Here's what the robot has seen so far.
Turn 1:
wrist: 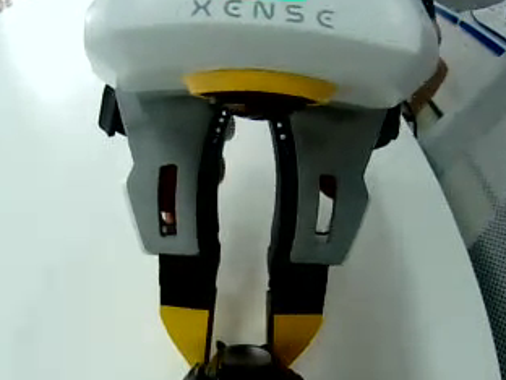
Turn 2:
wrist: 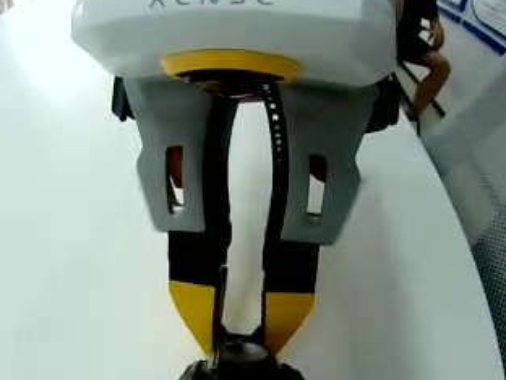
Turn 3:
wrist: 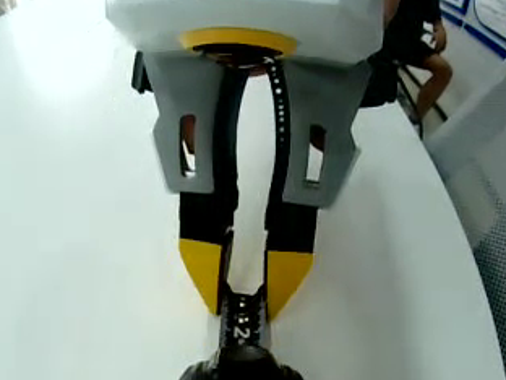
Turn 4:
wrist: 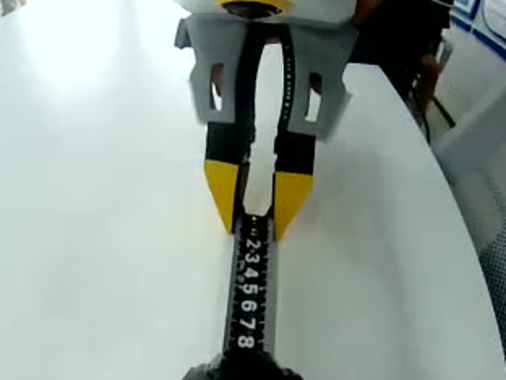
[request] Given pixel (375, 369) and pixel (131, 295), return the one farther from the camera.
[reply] Pixel (131, 295).
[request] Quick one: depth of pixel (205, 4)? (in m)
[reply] 0.138 m.
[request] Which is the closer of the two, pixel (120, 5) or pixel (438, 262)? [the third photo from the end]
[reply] Pixel (120, 5).
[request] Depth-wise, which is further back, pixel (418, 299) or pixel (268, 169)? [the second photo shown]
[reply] Pixel (268, 169).
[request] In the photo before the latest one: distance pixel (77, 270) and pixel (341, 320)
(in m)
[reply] 0.169 m.
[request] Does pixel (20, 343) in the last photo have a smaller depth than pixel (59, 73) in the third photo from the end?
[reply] Yes.
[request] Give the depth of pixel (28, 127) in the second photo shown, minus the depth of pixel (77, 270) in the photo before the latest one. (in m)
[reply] 0.130 m.
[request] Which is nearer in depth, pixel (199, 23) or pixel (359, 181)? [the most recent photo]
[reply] Pixel (199, 23).
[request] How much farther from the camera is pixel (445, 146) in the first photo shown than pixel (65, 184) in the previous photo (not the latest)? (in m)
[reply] 0.059 m.
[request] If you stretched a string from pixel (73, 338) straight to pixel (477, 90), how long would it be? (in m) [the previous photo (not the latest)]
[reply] 0.408 m.
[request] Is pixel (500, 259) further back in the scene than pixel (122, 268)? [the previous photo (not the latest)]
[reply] Yes.
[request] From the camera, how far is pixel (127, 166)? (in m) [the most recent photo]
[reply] 0.273 m.
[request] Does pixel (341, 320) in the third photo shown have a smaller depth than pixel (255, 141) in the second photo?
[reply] Yes.
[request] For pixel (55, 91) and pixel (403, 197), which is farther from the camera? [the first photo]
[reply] Pixel (55, 91).
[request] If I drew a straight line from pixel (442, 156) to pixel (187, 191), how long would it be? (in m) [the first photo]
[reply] 0.301 m.
